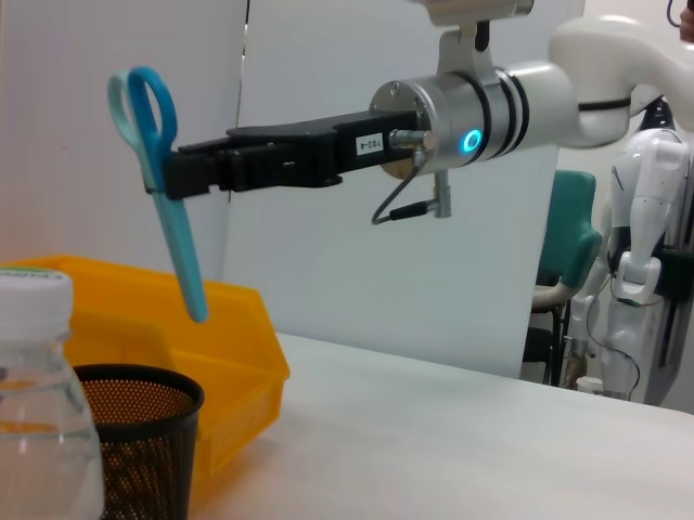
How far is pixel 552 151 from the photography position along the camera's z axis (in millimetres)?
771

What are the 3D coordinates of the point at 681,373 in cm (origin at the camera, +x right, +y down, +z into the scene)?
(93.9, 30.4, 183.2)

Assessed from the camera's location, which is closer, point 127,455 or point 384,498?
point 127,455

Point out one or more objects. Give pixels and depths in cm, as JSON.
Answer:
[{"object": "holder", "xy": [141, 432], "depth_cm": 28.9}]

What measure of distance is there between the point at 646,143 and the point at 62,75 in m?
1.66

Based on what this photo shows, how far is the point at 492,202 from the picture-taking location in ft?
2.60

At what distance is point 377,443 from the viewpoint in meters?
0.55

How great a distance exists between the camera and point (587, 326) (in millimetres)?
2181

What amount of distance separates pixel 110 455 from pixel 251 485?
191 mm

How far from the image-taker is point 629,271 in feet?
5.70

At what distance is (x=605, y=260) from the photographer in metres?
2.02

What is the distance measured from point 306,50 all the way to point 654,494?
0.61 m

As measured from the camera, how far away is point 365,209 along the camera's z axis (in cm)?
83.1

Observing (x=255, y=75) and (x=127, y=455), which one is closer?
(x=127, y=455)

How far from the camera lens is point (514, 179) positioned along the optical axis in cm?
78.5

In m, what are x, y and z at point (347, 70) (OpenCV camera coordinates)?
(0.010, -0.238, 0.820)

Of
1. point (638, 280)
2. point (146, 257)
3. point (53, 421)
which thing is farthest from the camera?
point (638, 280)

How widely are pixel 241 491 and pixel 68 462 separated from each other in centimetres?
25.4
